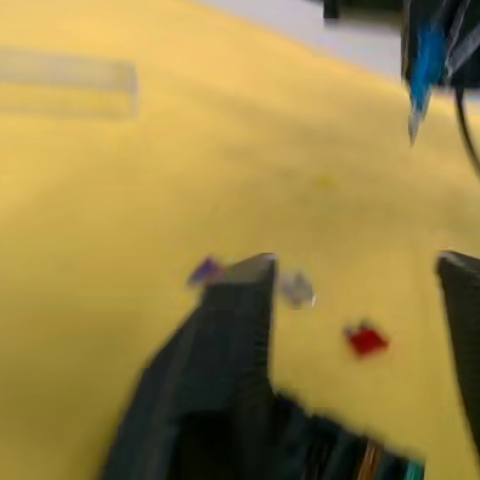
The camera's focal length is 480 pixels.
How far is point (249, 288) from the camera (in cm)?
7.7
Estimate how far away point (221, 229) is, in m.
0.273
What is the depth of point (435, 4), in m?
0.104
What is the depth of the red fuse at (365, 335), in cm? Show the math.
Physical size ≈ 1.5 cm
Edges: (360, 325), (373, 351)
Apparent size = √((373 − 360)² + (351 − 325)²) = 29 px
Distance = focal length × physical size / apparent size = 480 × 1.5 / 29 = 24.8 cm
